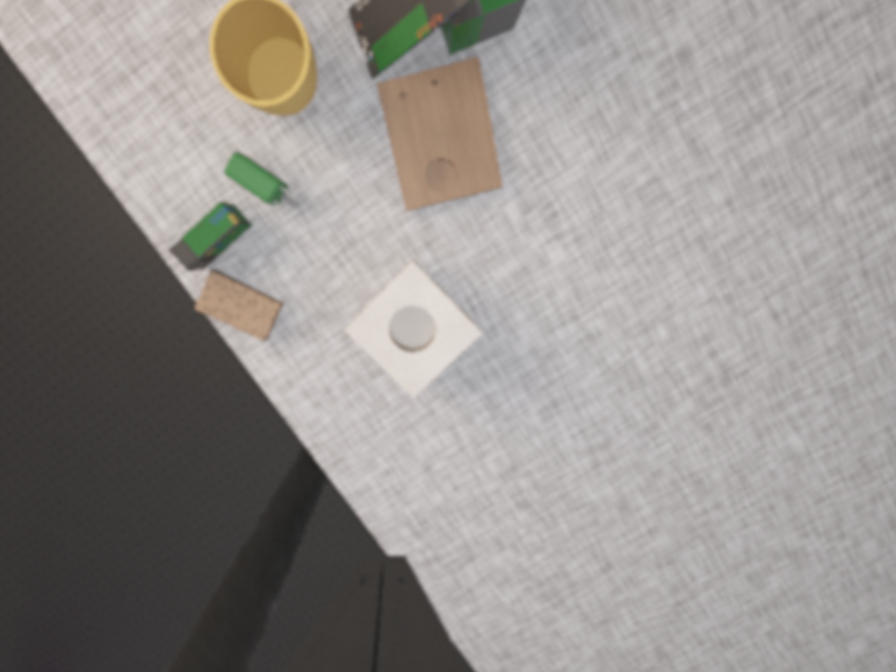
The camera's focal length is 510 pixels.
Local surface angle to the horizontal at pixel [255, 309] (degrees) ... 1
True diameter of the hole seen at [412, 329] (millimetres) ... 39
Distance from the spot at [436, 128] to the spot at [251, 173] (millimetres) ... 155
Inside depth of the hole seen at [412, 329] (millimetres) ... 25
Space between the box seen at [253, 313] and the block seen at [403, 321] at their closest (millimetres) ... 66
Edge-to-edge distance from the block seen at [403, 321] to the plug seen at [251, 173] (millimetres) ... 100
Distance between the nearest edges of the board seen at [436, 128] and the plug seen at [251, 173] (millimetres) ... 86
